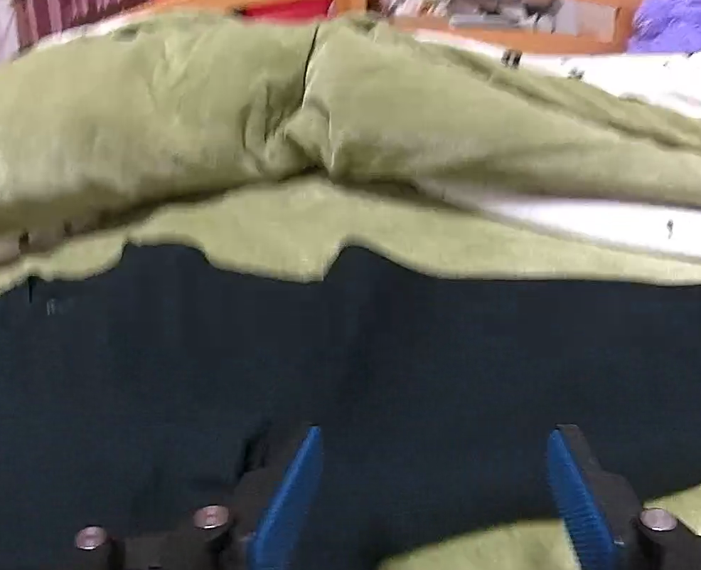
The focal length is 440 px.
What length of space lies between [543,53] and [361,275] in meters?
0.868

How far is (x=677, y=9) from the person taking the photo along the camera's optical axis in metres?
0.612

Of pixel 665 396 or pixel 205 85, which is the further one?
pixel 205 85

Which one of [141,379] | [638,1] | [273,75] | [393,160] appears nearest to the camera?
[141,379]

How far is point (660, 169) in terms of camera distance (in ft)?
1.059

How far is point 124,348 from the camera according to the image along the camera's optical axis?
30.8 cm

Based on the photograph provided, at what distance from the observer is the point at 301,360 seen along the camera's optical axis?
27.6 centimetres

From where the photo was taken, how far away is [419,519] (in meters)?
0.186

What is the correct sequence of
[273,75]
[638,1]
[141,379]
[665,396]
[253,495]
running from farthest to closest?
[638,1] > [273,75] > [141,379] > [665,396] > [253,495]

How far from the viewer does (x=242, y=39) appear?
1.497 feet

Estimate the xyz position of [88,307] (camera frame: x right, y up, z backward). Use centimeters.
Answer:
(-24.5, -1.4, -35.3)

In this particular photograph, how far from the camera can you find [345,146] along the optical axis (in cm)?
42.7

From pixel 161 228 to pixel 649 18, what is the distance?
1.013 m

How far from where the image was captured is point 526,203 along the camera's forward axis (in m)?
0.376

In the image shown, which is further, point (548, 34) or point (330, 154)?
point (548, 34)

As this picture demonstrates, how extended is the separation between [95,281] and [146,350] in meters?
0.141

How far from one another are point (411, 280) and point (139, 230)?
0.321 m

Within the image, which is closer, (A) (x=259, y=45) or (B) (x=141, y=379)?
(B) (x=141, y=379)

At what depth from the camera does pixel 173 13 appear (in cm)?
52.9

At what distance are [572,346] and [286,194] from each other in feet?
1.098

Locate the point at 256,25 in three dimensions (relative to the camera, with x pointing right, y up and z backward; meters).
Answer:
(-0.131, 0.319, -0.470)

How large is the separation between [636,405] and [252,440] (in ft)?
0.739

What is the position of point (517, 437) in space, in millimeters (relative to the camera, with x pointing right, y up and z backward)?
(86, -80, -208)
